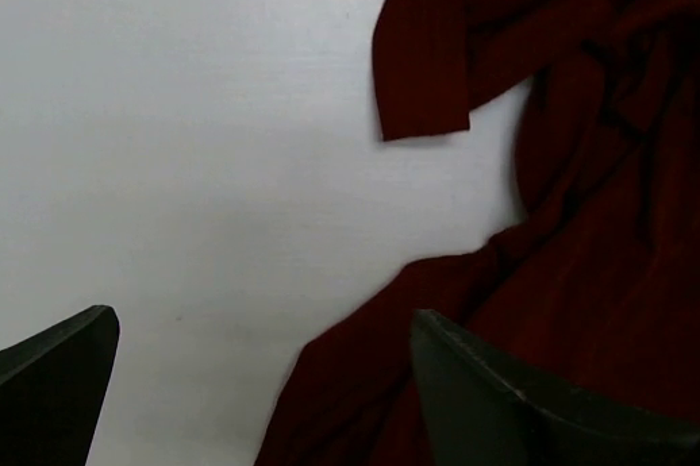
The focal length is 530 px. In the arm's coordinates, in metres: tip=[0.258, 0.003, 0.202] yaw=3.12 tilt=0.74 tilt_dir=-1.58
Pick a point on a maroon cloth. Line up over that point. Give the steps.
Maroon cloth: pixel (600, 289)
Going straight down, the gripper lands at: (277, 242)
Offset right in the picture: about 0.184 m
Offset up in the picture: about -0.022 m
Picture right, in the arm's axes = (cos(yaw), sin(yaw)) = (cos(3.12), sin(3.12)) = (-1.000, 0.022)
Picture up, in the arm's axes = (-sin(yaw), cos(yaw)) = (-0.022, -1.000)
Move = offset right * picture right + offset up * picture up = 0.184 * (-1.000, 0.022) + (-0.022) * (-0.022, -1.000) = (-0.184, 0.026) m
Goal = tip + move = (0.258, 0.003) + (-0.184, 0.026) = (0.074, 0.029) m
Length of the move = sqrt((-0.184)^2 + 0.026^2) = 0.186 m
Lined up already (within 0.02 m)? 0.186 >= 0.02, so no
